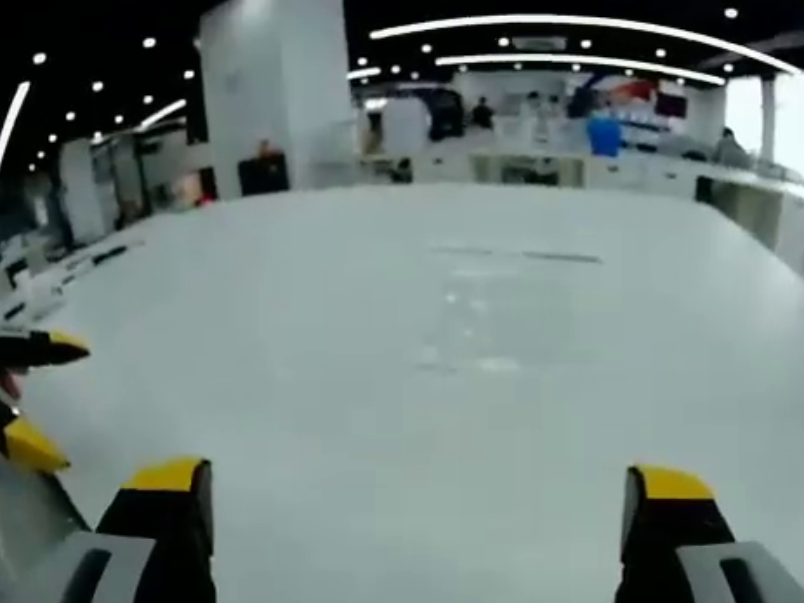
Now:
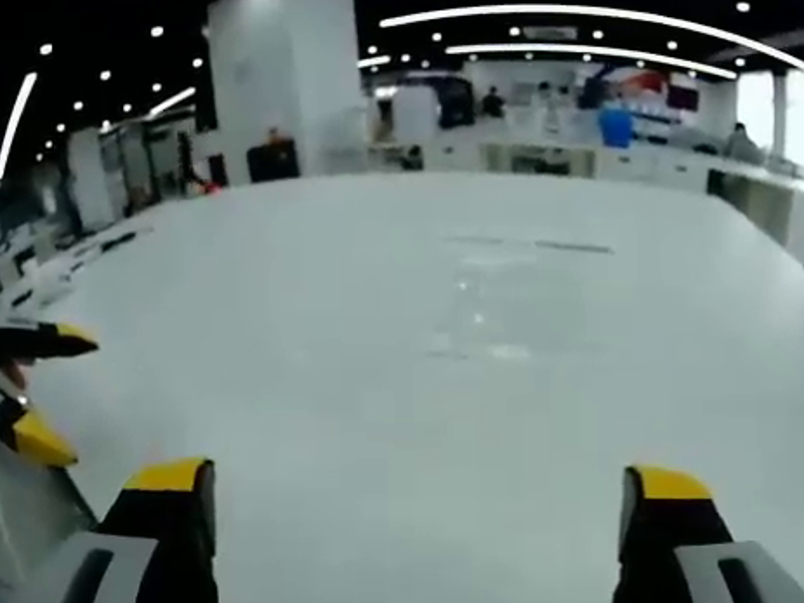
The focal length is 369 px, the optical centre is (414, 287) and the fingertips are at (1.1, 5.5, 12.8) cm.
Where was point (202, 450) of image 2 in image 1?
[197, 451]
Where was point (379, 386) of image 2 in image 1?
[369, 398]
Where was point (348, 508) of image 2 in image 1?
[339, 516]
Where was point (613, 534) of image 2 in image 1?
[614, 535]
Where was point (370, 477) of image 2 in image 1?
[361, 486]
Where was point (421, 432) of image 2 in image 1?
[410, 443]
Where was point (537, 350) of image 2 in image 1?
[526, 361]
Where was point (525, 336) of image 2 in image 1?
[514, 347]
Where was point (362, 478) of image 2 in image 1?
[352, 488]
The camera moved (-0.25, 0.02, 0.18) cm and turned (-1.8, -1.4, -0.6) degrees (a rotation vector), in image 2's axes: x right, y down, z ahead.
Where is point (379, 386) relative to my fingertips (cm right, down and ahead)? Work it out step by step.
Match in image 1: (369, 398)
Lens distortion: small
Corrected for the turn = (369, 398) rotated by (1.8, 1.4, 0.6) degrees = (377, 385)
Shift in x = 377 − 379 = -2 px, too small to triangulate
Estimated depth ≈ 29.4 cm
Right of the camera ≈ -2.9 cm
Down from the camera ≈ 8.2 cm
From the fingertips = (right, down, depth) − fingertips = (-2.9, 8.2, 29.4) − (1.1, 5.5, 12.8) = (-4.0, 2.7, 16.6) cm
If I closed now, would that point be between the fingertips? no
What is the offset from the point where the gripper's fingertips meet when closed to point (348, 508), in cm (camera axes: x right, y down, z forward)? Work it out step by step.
Match in image 1: (339, 516)
Lens distortion: too large to triangulate
Estimated depth ≈ 19.2 cm
Right of the camera ≈ -4.0 cm
Down from the camera ≈ 13.4 cm
From the fingertips = (right, down, depth) − fingertips = (-4.0, 13.4, 19.2) − (1.1, 5.5, 12.8) = (-5.1, 7.9, 6.4) cm
If I closed now, would that point be between the fingertips? no
